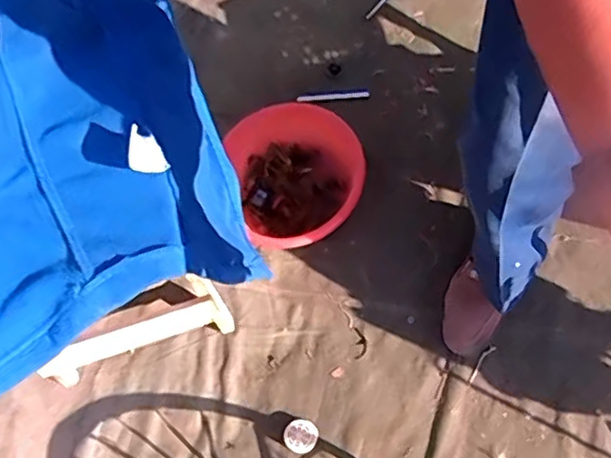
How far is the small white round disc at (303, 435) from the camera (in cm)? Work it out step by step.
Edges: (300, 418), (300, 455)
Real span: about 6.1 cm
Span in the image = 455 - 418 = 37 px
Focal length: about 610 px
Depth = focal length * real span / span in the image = 610 * 6.1 / 37 = 100.6 cm
